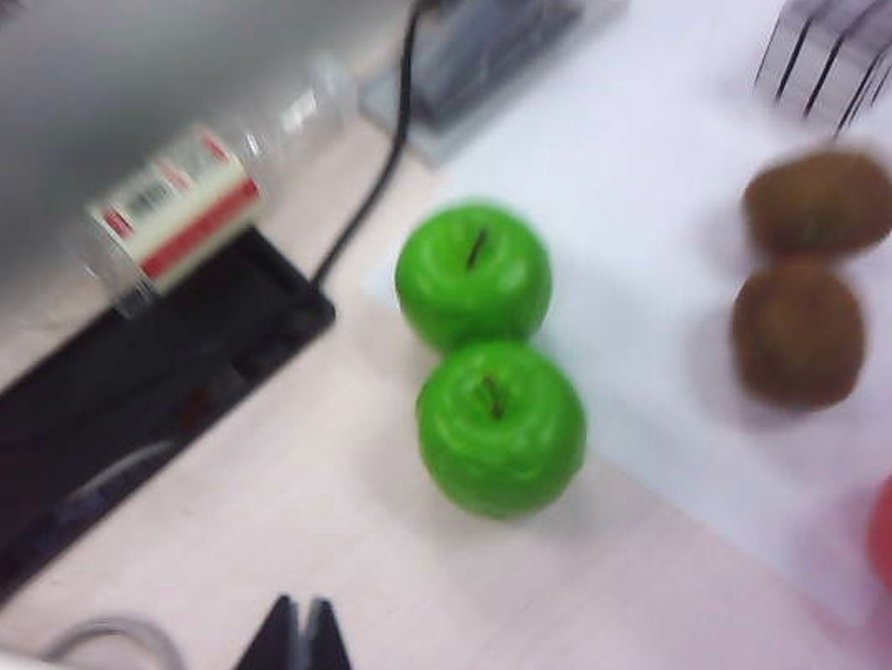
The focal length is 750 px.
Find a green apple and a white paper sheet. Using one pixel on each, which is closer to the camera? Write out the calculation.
Green apple: pixel (502, 419), depth ≈ 32.7 cm
White paper sheet: pixel (628, 157), depth ≈ 46.2 cm
Compare the depths: 32.7 < 46.2
Answer: green apple
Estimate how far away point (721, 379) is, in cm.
38.8
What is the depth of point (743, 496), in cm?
36.0
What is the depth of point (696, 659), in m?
0.332
